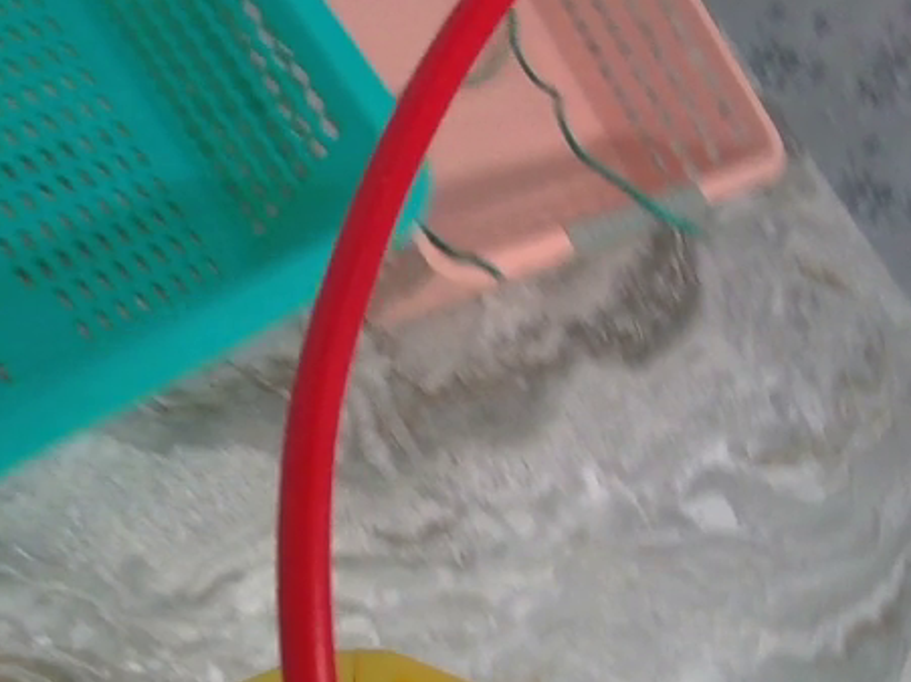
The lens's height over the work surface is 32.0 cm.
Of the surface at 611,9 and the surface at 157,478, the surface at 157,478 is lower.
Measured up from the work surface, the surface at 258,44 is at 8.0 cm.
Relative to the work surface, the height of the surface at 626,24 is 4.8 cm.
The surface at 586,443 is 0.0 cm above the work surface.
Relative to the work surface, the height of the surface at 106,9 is 1.8 cm.
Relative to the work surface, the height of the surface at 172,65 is 3.2 cm.
